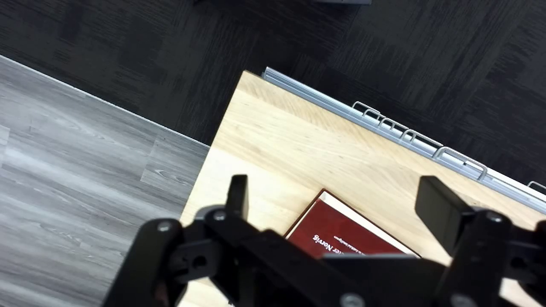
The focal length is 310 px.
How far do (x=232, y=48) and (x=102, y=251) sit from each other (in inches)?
45.20

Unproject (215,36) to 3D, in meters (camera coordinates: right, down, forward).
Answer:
(-0.229, -0.463, 1.220)

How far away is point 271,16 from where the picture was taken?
1.201 metres

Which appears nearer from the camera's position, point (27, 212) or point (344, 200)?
point (344, 200)

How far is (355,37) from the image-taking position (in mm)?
1232

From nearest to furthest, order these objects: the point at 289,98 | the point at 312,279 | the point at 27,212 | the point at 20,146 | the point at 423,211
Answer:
the point at 312,279
the point at 423,211
the point at 289,98
the point at 20,146
the point at 27,212

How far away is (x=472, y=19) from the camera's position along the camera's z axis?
1221 millimetres

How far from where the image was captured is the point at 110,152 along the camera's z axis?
1.375 meters

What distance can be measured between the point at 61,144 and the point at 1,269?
0.751 metres

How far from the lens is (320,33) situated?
1.224 m

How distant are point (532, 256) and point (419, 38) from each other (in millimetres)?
1320

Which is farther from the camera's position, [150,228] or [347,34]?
[347,34]

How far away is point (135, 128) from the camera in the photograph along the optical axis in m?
1.345

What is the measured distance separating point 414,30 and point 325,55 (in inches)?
14.12

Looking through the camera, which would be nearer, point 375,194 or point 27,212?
point 375,194

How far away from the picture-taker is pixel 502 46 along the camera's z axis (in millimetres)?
1249

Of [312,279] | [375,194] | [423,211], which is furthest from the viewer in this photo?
[375,194]

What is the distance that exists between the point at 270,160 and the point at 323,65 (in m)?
0.925

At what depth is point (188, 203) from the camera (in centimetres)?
45.1

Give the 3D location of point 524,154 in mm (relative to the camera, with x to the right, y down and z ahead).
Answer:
(1102, -2, 1379)

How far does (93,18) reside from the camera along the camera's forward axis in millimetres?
1194

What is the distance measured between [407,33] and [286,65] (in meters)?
0.491

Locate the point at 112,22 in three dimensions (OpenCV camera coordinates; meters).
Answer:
(-0.620, -0.506, 1.200)
